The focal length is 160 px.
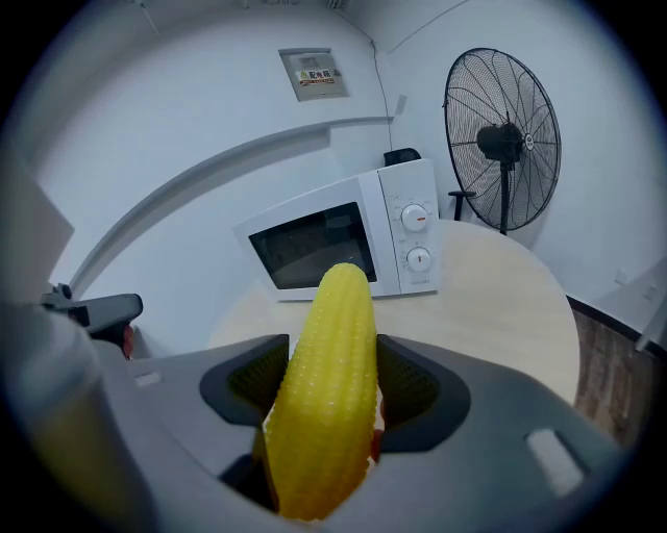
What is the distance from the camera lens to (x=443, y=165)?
1.015m

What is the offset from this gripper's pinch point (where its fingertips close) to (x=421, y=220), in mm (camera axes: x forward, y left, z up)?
(106, -137, 115)

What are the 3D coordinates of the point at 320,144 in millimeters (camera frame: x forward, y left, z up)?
(1096, 107, 949)

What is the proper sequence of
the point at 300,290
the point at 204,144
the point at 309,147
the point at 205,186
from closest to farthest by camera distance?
the point at 300,290
the point at 204,144
the point at 205,186
the point at 309,147

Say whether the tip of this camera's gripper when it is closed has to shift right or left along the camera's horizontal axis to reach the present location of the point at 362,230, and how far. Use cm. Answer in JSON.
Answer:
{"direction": "right", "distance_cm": 5.6}

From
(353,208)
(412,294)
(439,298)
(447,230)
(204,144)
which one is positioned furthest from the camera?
(204,144)

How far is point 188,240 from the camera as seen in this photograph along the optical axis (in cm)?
91.7

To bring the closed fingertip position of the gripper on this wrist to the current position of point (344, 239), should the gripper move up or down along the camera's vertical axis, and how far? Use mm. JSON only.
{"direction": "up", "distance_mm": 94}

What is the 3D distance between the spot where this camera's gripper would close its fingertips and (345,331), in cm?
3.4

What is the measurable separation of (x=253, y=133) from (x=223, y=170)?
33.9 cm

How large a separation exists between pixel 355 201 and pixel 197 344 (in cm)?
182.5

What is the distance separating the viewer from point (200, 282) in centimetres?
102.9

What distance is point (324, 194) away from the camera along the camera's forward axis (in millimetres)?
249

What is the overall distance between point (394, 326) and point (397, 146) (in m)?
1.599

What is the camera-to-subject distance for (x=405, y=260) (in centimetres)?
26.4

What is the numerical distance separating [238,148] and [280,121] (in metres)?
0.336

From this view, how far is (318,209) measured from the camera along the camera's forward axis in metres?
0.268

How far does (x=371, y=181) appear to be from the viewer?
0.215m

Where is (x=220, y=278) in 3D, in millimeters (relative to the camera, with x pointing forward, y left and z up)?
(1090, 897, -132)

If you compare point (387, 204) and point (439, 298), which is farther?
point (439, 298)

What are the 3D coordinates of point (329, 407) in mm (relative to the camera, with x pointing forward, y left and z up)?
(53, 2, -62)

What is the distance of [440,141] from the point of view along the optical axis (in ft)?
3.019

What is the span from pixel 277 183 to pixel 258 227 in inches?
37.15

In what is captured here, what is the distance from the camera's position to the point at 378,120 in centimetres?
107.7

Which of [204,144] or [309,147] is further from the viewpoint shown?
[309,147]

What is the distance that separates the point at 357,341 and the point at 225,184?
130.4 cm
